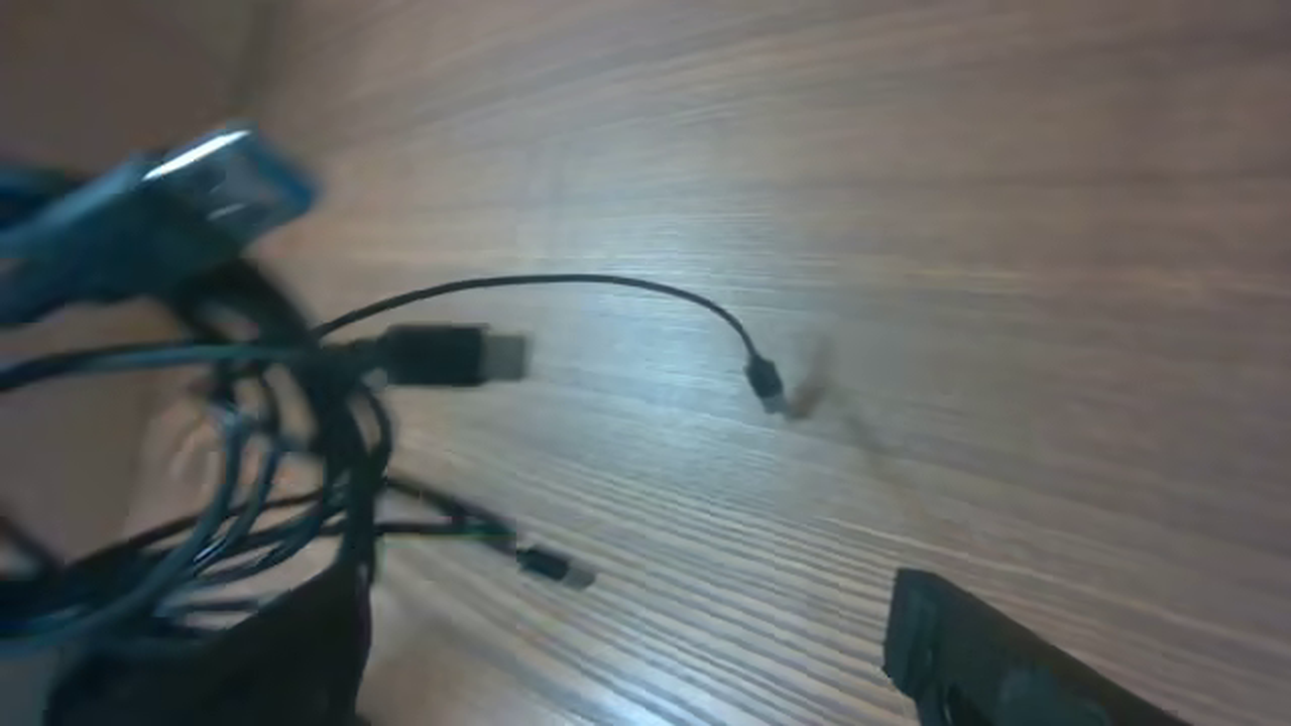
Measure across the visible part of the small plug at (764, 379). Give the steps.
Real size ≈ 3.3 cm
Edges: (754, 358), (781, 412)
Size in the image = √((781 - 754)² + (412 - 358)²) = 60 px
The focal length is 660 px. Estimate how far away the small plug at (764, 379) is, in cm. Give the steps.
Depth = focal length × real size / size in the image = 660 × 3.3 / 60 = 36.3 cm
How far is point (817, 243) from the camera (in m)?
0.351
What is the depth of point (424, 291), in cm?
54.4
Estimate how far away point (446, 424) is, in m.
0.495
